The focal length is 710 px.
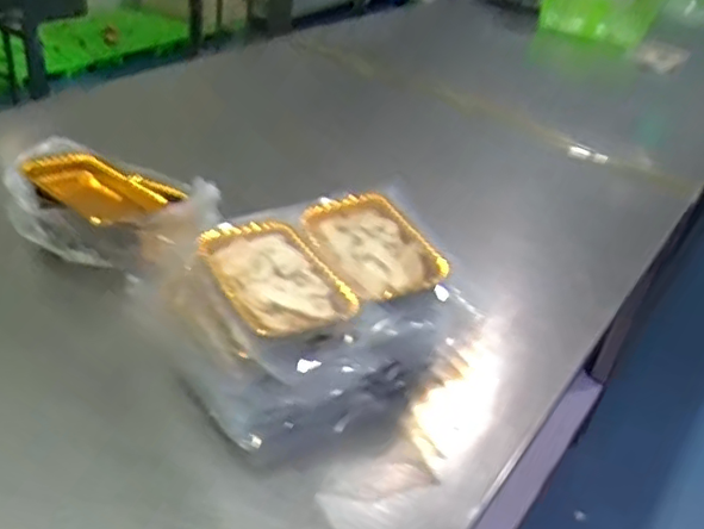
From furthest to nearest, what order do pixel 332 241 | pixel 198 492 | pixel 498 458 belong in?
pixel 332 241, pixel 498 458, pixel 198 492

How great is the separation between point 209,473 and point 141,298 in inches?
9.22

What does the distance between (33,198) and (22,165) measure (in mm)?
87

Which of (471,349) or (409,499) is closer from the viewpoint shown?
(409,499)

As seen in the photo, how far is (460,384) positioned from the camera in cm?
88.2

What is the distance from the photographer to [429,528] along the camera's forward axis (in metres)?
0.695

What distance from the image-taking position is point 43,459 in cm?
68.8

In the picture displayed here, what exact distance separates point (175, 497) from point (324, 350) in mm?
198

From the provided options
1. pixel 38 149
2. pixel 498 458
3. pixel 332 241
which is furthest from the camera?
pixel 38 149

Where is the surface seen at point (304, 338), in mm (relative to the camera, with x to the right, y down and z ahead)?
(-49, 76, 719)

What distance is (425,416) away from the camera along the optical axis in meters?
0.818

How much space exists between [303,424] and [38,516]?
26.1 cm

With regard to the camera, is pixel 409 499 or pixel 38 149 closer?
pixel 409 499

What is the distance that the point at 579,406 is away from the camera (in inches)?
64.27

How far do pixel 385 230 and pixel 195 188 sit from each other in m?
0.304

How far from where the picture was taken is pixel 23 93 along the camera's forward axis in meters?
2.526

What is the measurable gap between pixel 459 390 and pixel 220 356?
0.316 meters

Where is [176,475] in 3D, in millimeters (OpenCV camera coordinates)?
(-172, 208, 692)

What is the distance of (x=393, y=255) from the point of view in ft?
2.786

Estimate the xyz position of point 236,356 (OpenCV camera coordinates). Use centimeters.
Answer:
(-11.5, 9.2, 70.1)

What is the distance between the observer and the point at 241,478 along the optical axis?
2.276ft

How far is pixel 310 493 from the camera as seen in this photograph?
690 millimetres

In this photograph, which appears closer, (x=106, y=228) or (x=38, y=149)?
(x=106, y=228)
